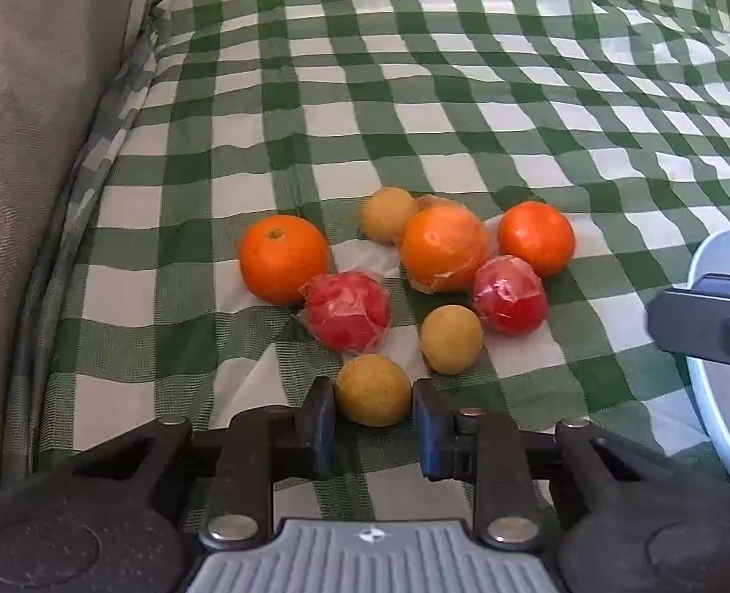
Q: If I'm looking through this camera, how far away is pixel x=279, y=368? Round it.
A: Estimated at 18 cm.
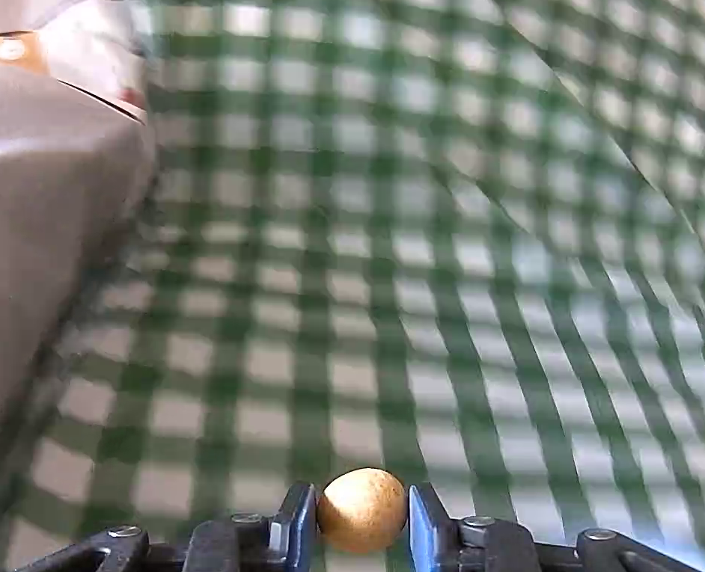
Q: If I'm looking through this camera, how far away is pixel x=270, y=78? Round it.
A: Estimated at 52 cm.
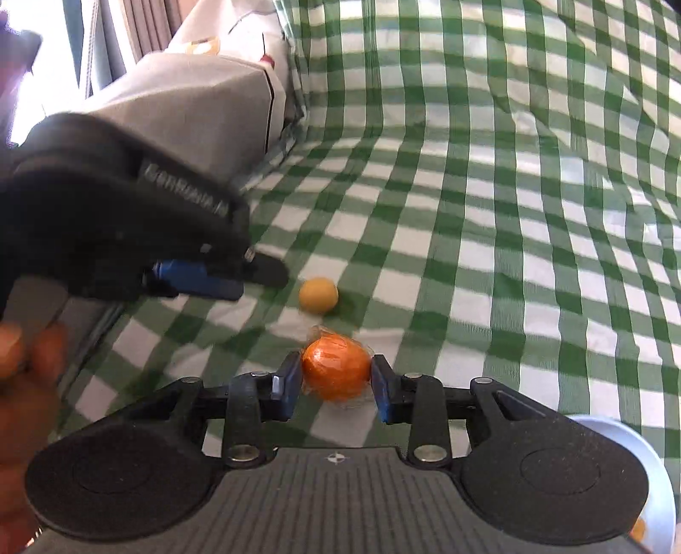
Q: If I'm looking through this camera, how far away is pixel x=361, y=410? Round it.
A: Estimated at 18 cm.
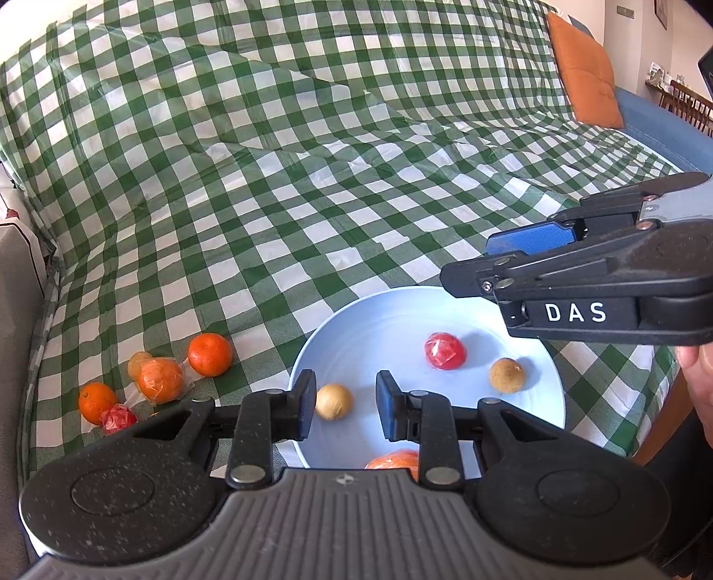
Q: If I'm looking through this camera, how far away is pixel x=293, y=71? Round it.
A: Estimated at 45 cm.
